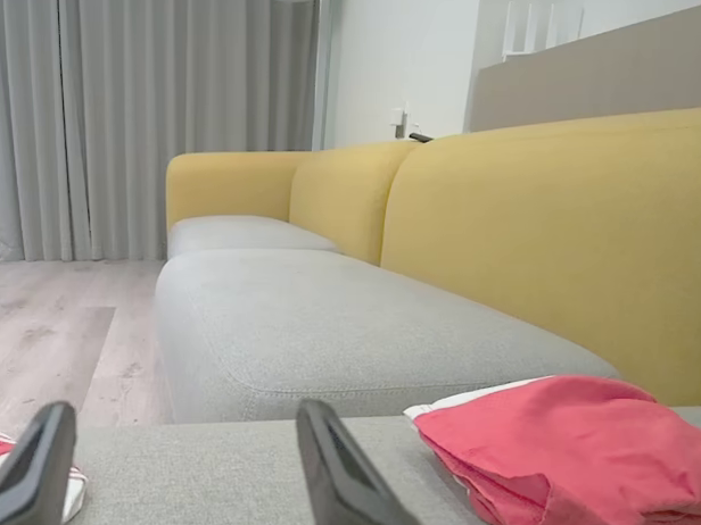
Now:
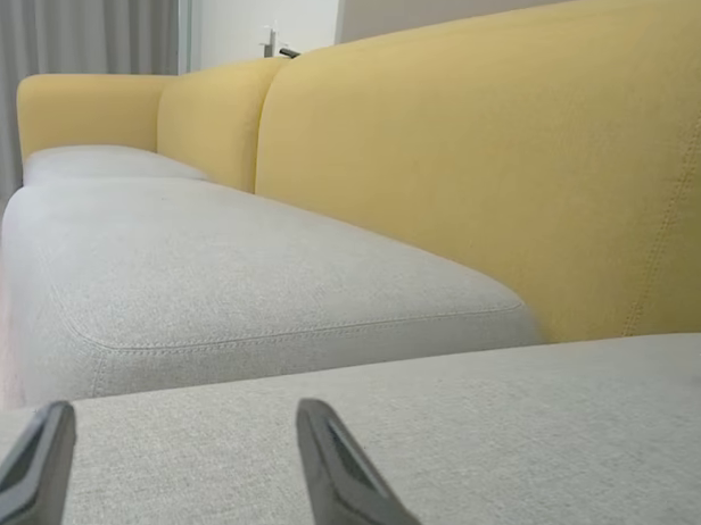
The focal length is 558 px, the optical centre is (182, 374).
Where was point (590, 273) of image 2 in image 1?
[680, 351]
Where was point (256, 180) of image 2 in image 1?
[382, 253]
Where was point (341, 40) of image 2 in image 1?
[468, 127]
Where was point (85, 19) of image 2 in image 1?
[229, 102]
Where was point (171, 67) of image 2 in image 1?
[305, 143]
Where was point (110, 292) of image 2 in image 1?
[258, 349]
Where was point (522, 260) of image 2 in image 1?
[621, 337]
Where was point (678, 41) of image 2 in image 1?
out of view
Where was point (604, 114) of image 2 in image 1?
[691, 215]
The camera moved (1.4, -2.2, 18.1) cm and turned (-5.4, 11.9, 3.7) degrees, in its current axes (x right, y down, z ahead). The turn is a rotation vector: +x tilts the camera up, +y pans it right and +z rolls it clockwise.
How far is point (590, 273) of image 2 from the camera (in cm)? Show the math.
In image 1: (680, 351)
Lens distortion: too large to triangulate
Depth: about 62.7 cm
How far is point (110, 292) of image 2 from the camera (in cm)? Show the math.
In image 1: (258, 349)
Lens distortion: small
Corrected for the turn = (258, 349) rotated by (5.4, -11.9, -3.7) degrees = (138, 295)
Disparity in x = 138 - 110 = 28 px
Pixels from centre = 138 - 182 = -44 px
Depth = (focal length * move right - pixels from centre * move ahead) / disparity = (558 * 1.4 - (-44) * 18.1) / 28 = (781.2 - (-796.4)) / 28 = 1577.6 / 28 = 56.3 cm
